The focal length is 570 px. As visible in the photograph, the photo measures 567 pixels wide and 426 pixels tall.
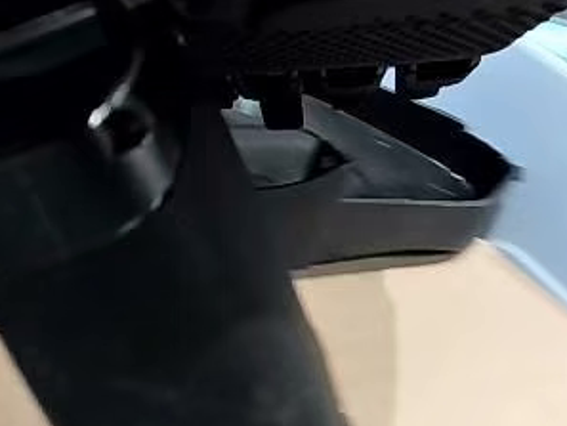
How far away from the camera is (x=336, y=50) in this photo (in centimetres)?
8.1

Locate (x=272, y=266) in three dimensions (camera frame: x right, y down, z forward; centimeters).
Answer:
(-0.2, 0.7, 7.8)

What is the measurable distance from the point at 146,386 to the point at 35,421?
0.228ft

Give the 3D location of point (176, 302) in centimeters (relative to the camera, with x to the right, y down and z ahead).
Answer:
(-1.3, 1.1, 6.9)

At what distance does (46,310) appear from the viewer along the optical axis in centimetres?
6.7

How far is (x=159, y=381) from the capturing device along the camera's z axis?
71mm

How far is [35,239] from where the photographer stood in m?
0.06

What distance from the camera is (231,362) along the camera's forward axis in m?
0.07

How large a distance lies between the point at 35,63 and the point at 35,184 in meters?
0.01

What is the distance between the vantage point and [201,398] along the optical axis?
0.07 meters

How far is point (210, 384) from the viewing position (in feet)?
0.24

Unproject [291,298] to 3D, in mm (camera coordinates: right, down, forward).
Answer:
(1, 12, 81)

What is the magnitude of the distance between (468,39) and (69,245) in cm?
6.0

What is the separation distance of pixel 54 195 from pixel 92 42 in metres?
0.02

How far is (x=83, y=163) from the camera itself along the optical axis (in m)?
0.06

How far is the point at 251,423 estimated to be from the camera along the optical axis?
76mm
